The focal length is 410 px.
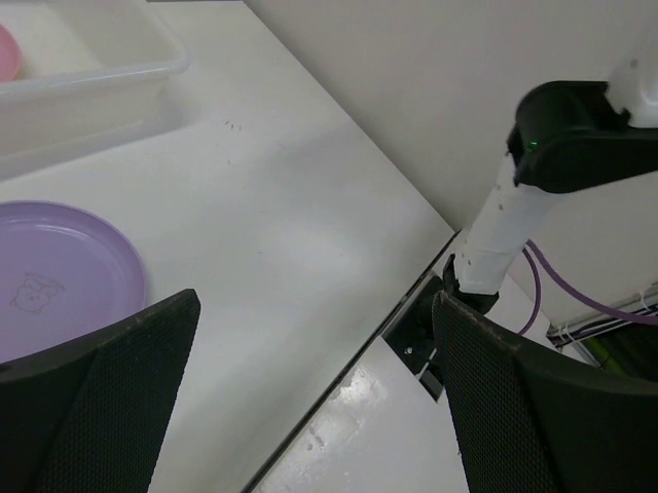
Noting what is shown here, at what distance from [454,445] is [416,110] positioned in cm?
60.4

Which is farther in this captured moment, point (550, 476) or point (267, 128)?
point (267, 128)

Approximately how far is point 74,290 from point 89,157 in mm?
184

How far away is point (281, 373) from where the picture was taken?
491mm

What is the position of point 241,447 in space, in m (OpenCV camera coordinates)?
(-0.093, 0.209, 0.426)

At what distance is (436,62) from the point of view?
743 millimetres

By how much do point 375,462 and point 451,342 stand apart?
434mm

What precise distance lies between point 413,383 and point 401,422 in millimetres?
62

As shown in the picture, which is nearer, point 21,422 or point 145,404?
point 21,422

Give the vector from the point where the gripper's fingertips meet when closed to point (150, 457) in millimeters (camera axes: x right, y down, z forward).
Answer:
(-43, 40, -40)

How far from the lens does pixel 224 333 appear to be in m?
0.480

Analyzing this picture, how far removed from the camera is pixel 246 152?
65.3 cm

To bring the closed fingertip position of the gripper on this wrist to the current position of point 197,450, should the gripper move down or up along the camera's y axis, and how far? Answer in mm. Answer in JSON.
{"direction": "down", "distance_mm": 185}

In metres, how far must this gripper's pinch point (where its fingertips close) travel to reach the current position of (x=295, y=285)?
0.422

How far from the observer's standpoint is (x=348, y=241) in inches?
26.28

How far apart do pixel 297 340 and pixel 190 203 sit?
0.234 meters

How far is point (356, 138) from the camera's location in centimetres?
83.7

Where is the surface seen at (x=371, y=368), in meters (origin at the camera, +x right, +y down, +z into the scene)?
(0.059, 0.162, 0.555)

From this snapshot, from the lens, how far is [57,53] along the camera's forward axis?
22.00 inches

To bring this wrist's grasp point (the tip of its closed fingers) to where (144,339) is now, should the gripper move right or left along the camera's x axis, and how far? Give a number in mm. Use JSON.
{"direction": "left", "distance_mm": 42}

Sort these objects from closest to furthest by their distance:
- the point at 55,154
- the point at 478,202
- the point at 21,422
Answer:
the point at 21,422, the point at 55,154, the point at 478,202

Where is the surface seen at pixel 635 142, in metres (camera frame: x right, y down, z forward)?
(0.245, -0.086, 0.319)

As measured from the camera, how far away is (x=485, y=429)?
3.71 inches

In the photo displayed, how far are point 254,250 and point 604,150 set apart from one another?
41.3cm

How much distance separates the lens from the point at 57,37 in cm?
57.3

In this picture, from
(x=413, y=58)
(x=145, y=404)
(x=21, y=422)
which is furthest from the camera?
(x=413, y=58)

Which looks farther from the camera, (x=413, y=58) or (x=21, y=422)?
(x=413, y=58)
